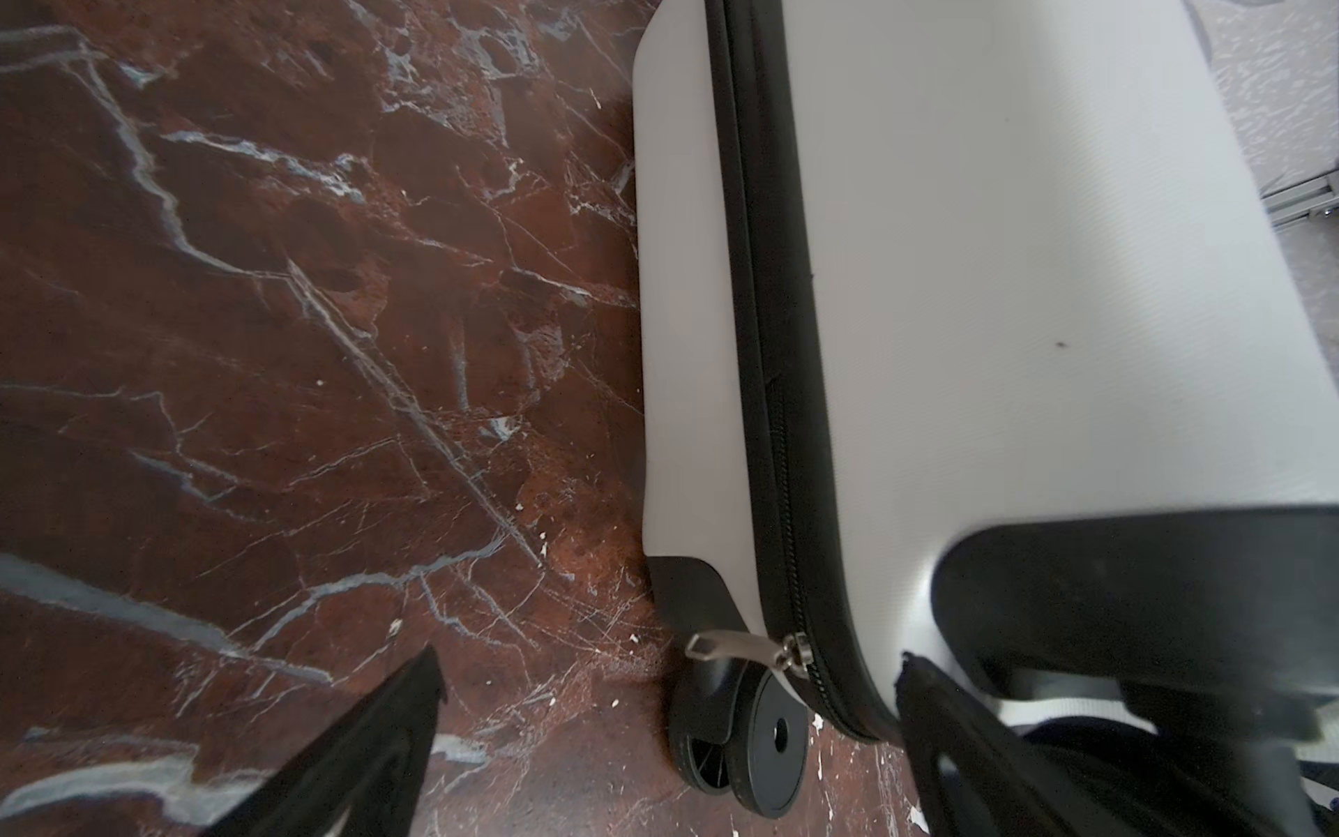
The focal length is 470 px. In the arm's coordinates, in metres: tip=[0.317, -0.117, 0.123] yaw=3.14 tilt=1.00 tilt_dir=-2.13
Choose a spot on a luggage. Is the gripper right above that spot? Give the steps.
Luggage: pixel (992, 405)
Going straight down, the gripper lands at: (468, 645)
Gap right in the picture ≈ 0.054 m
Gap up in the picture ≈ 0.053 m
Picture right, in the arm's axes = (cos(yaw), sin(yaw)) = (cos(3.14), sin(3.14)) = (-1.000, 0.002)
Picture up, in the arm's axes = (-sin(yaw), cos(yaw)) = (-0.002, -1.000)
Move = gap right × picture right + gap up × picture up = 0.054 × (-1.000, 0.002) + 0.053 × (-0.002, -1.000) = (-0.054, -0.053) m
Goal = tip + move = (0.317, -0.117) + (-0.054, -0.053) = (0.263, -0.170) m
Distance to move = √((-0.054)² + (-0.053)²) = 0.076 m
Lined up (within 0.02 m)? 0.076 ≥ 0.02, so no
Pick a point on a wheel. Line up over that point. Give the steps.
Wheel: pixel (769, 742)
Going straight down, the gripper lands at: (468, 645)
Gap right in the picture ≈ 0.114 m
Gap up in the picture ≈ -0.040 m
Picture right, in the arm's axes = (cos(yaw), sin(yaw)) = (cos(3.14), sin(3.14)) = (-1.000, 0.002)
Picture up, in the arm's axes = (-sin(yaw), cos(yaw)) = (-0.002, -1.000)
Move = gap right × picture right + gap up × picture up = 0.114 × (-1.000, 0.002) + (-0.040) × (-0.002, -1.000) = (-0.114, 0.040) m
Goal = tip + move = (0.317, -0.117) + (-0.114, 0.040) = (0.203, -0.077) m
Distance to move = √((-0.114)² + 0.040²) = 0.121 m
Lined up before moving (within 0.02 m)? 0.121 ≥ 0.02, so no
